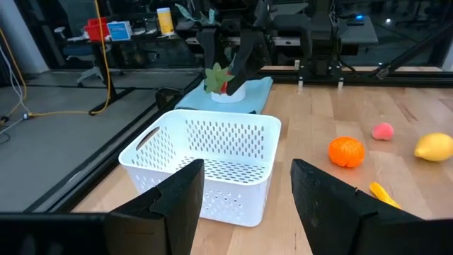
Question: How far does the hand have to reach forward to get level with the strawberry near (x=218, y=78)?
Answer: 189 millimeters

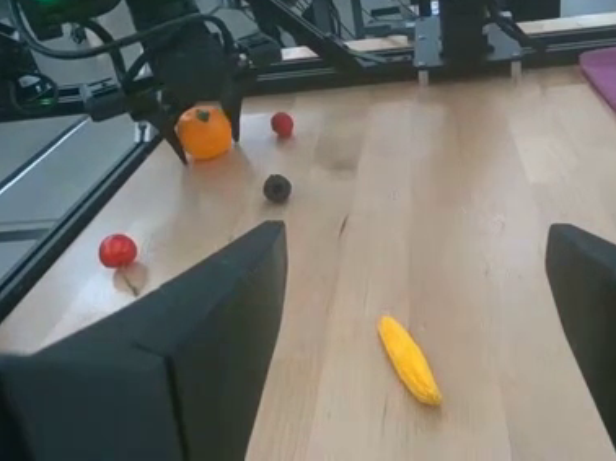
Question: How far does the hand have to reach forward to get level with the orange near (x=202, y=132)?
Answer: 396 millimeters

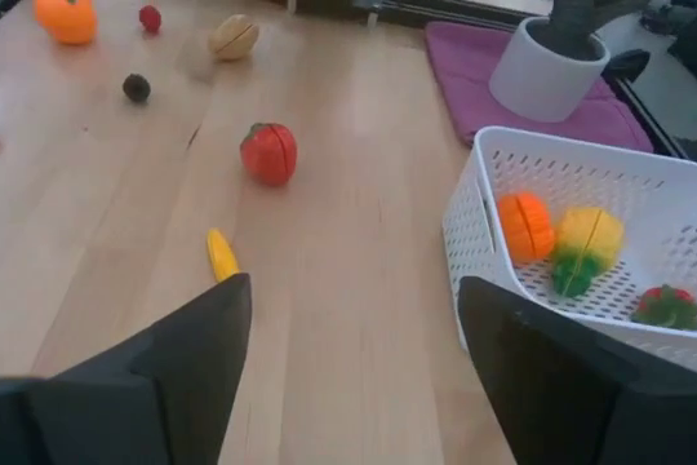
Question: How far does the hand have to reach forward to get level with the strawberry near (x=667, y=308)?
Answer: 165 millimeters

